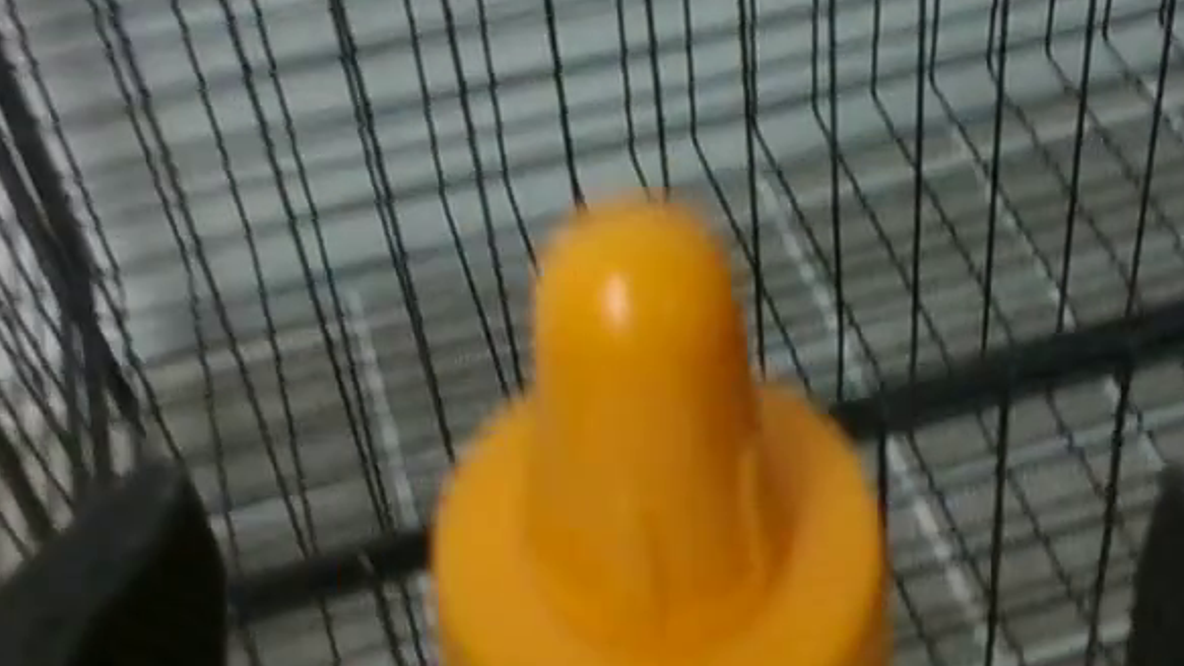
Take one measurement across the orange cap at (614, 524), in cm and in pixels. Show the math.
Real size ≈ 3.1 cm
Edges: (433, 524), (884, 524)
Size in the image = 884 − 433 = 451 px
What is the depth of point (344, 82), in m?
0.350
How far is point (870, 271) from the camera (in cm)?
40.3
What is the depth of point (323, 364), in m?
0.391
